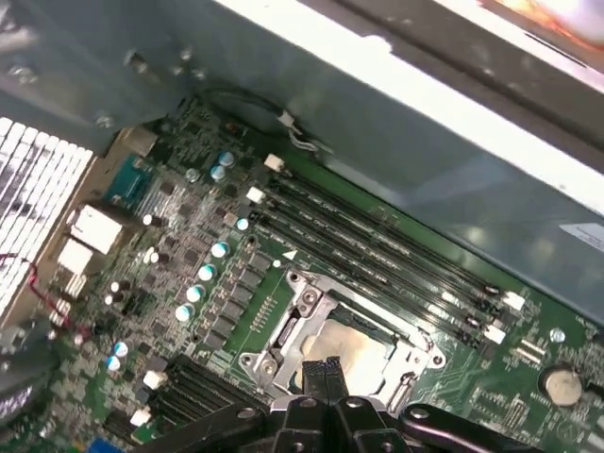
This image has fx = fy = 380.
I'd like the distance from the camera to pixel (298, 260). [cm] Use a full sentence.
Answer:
Pixel (298, 260) sits 21.6 centimetres from the camera.
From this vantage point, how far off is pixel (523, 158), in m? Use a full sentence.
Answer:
The camera sees pixel (523, 158) at a depth of 0.066 metres.
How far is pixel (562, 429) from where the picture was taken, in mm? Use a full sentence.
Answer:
The z-distance from the camera to pixel (562, 429) is 211 millimetres.
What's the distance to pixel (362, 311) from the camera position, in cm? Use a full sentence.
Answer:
Pixel (362, 311) is at a depth of 21.2 centimetres.
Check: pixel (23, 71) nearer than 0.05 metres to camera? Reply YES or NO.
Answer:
NO
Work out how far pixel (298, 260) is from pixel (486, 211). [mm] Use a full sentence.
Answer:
Taking depth into account, pixel (298, 260) and pixel (486, 211) are 107 millimetres apart.
